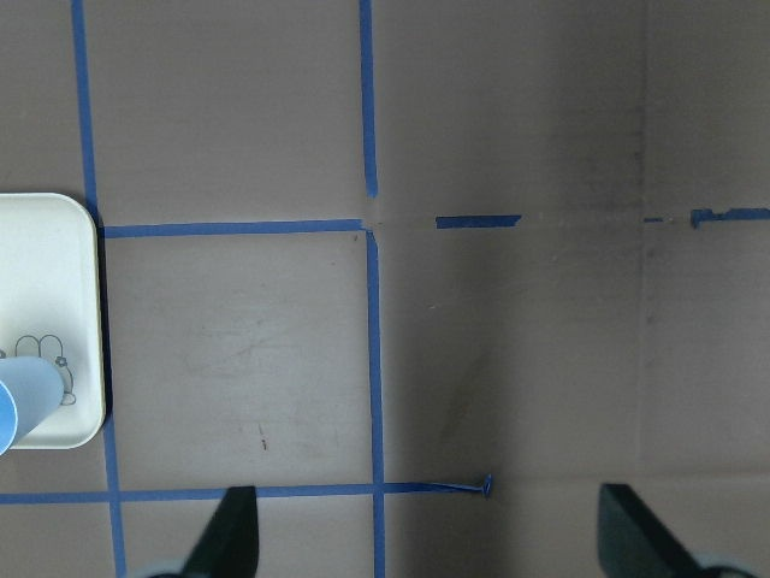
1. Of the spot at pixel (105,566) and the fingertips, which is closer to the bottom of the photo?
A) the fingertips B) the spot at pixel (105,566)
B
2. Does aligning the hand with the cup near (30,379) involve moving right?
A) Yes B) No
B
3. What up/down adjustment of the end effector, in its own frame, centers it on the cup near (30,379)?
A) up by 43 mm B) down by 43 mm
B
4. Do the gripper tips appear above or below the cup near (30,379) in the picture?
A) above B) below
B
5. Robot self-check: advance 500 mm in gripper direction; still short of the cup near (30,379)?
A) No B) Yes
A
